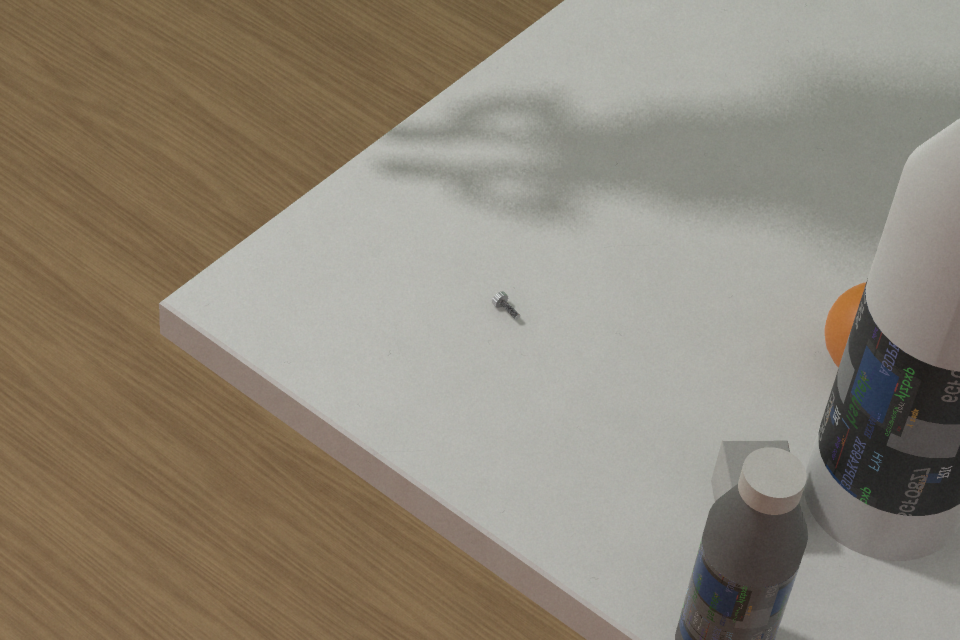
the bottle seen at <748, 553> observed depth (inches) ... 40.1
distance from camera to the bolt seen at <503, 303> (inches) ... 49.2
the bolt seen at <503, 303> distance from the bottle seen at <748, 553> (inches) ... 11.2
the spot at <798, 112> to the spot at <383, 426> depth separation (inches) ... 8.2
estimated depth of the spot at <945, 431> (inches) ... 42.4
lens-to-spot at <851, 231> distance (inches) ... 52.2
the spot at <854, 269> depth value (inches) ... 51.3
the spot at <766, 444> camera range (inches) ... 45.5
